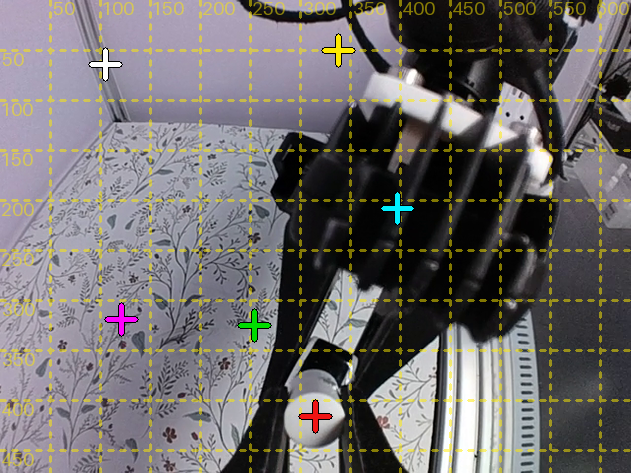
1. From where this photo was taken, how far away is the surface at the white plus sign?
approx. 60 cm
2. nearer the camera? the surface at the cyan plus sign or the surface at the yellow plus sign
the surface at the cyan plus sign
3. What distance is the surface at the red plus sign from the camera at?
approx. 8 cm
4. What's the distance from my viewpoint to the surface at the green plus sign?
approx. 38 cm
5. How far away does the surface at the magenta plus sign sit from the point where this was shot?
approx. 38 cm
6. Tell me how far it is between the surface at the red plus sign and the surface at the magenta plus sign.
approx. 40 cm
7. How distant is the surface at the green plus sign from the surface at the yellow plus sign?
approx. 47 cm
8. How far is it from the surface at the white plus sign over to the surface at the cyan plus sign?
approx. 83 cm
